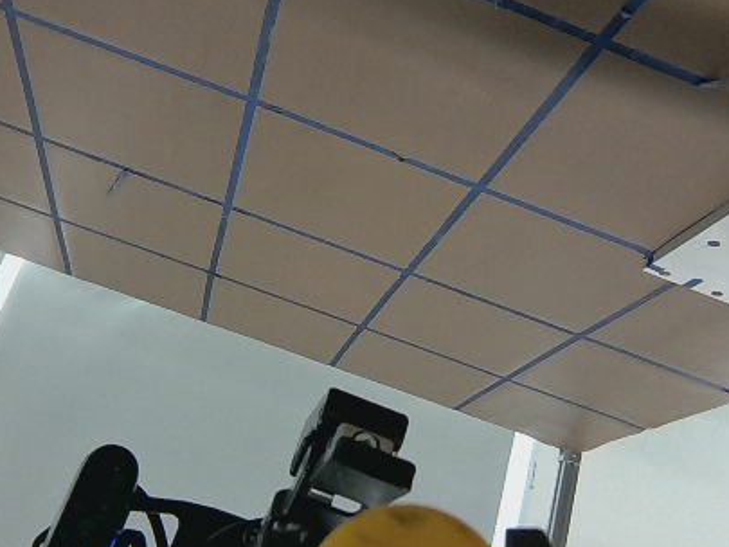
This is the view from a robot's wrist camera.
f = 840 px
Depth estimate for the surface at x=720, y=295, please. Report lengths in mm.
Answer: 878 mm
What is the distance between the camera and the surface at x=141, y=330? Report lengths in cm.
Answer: 246.2 cm
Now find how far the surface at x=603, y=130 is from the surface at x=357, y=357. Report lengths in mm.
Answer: 764 mm
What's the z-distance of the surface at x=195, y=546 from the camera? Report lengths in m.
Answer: 0.311 m
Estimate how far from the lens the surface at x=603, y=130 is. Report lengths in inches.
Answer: 27.8 in
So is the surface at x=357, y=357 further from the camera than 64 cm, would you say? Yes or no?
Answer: Yes
